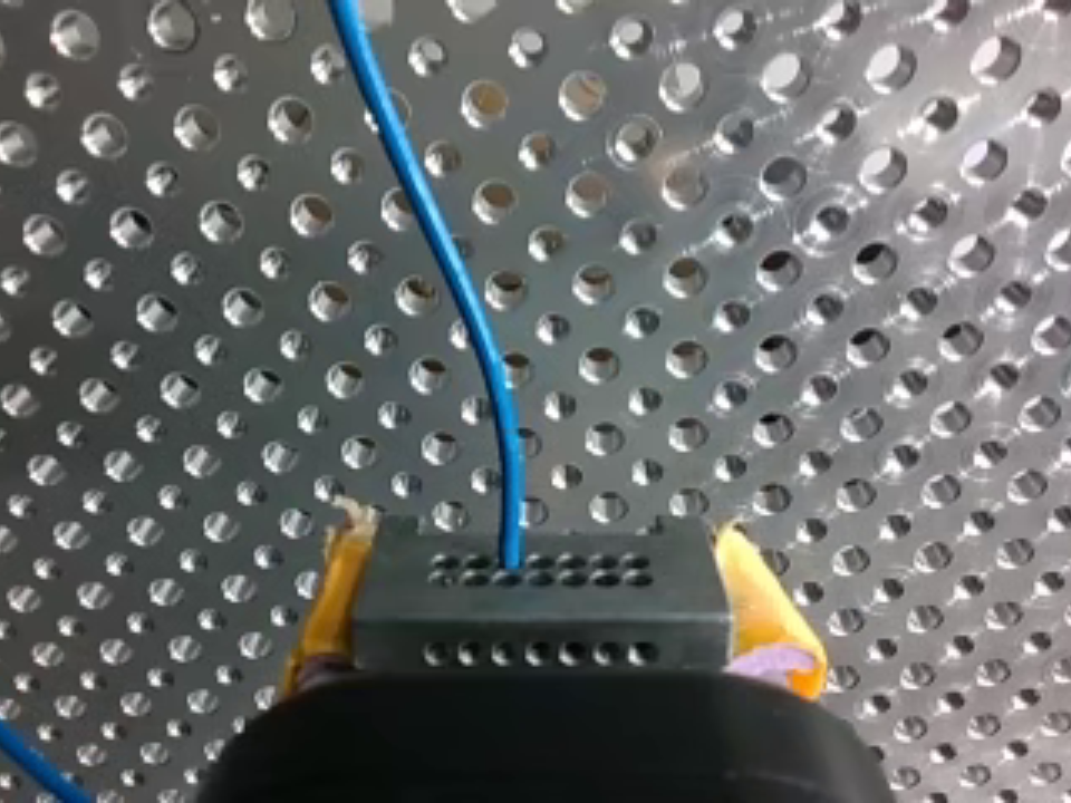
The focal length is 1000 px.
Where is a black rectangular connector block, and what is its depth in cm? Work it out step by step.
Position in the image: (610, 603)
Edges: (359, 595), (724, 595)
Size in the image = 724 − 359 = 365 px
Real size ≈ 4.1 cm
Distance = focal length × real size ÷ size in the image = 1000 × 4.1 ÷ 365 = 11.2 cm
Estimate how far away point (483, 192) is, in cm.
21.9
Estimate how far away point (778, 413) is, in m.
0.239
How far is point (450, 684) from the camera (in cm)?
8.3
